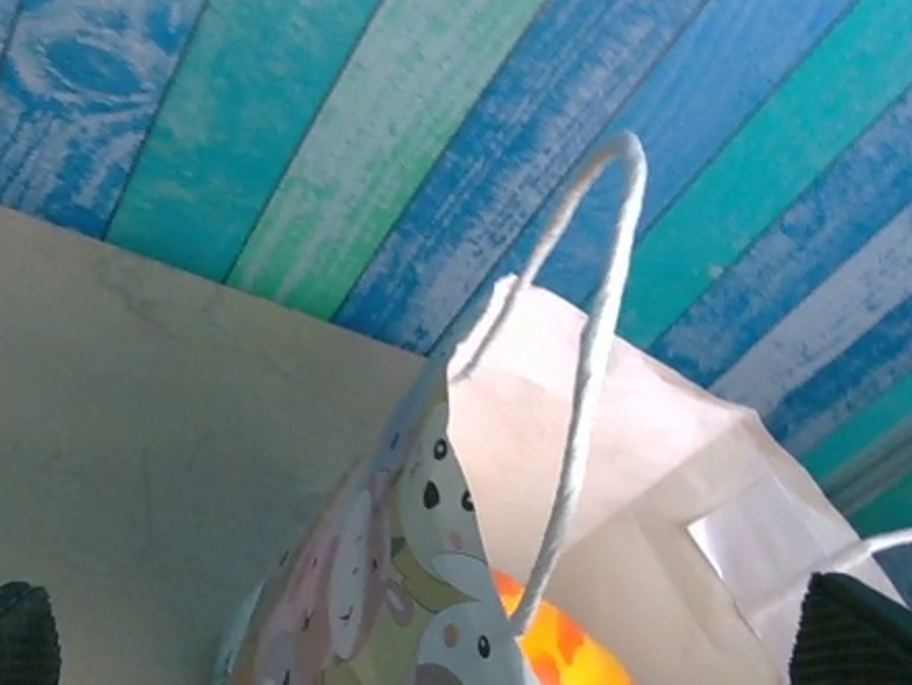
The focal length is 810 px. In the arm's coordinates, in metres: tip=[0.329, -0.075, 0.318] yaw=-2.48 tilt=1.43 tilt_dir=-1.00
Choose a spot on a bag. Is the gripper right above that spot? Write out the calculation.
Bag: at (375, 673)
Where the gripper would land: below the image
Offset right in the image ≈ 0.044 m
Offset up in the image ≈ 0.057 m
Image right, in the arm's axes = (cos(yaw), sin(yaw)) = (cos(-2.48), sin(-2.48)) = (-0.789, -0.614)
Image up, in the arm's axes = (-sin(yaw), cos(yaw)) = (0.614, -0.789)
Move = offset right × image right + offset up × image up = 0.044 × (-0.789, -0.614) + 0.057 × (0.614, -0.789) = (0.000, -0.072) m
Goal = tip + move = (0.329, -0.075) + (0.000, -0.072) = (0.329, -0.147) m
Distance to move = √(0.000² + (-0.072)²) = 0.072 m
Lined up (within 0.02 m)? 0.072 ≥ 0.02, so no
